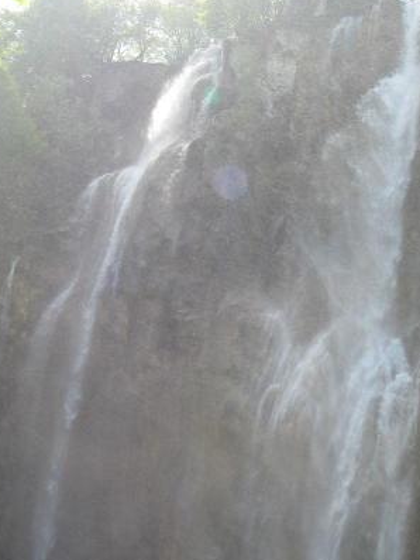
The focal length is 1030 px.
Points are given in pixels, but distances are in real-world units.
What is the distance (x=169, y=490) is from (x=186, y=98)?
1639 cm

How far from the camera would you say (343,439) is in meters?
27.4

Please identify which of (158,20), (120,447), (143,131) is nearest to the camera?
(120,447)

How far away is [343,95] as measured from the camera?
35721 millimetres

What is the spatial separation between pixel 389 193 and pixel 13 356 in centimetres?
1284

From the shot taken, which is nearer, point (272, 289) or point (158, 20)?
point (272, 289)

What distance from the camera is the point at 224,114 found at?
1401 inches

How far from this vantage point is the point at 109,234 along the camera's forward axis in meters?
34.3

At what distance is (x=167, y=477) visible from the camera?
29.5 meters

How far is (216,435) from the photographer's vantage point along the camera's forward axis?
95.4ft

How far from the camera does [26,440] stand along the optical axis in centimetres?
3092

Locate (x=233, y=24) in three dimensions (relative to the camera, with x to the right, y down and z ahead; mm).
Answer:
(1033, -10796, 44990)

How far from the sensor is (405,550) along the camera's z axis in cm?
2522

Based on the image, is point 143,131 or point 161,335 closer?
point 161,335

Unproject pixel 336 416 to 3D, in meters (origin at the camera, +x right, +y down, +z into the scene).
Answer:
(3.44, 3.73, 27.89)

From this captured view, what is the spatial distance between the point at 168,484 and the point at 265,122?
13166mm

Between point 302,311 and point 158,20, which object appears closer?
point 302,311

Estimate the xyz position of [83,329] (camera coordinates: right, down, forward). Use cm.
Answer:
(-386, 153, 3209)

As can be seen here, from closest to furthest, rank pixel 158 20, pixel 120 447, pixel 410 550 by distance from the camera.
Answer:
1. pixel 410 550
2. pixel 120 447
3. pixel 158 20

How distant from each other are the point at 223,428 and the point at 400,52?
1588 cm

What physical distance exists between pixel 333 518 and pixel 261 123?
14.7m

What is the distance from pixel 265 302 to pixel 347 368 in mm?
3730

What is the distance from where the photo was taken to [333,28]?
37845 millimetres
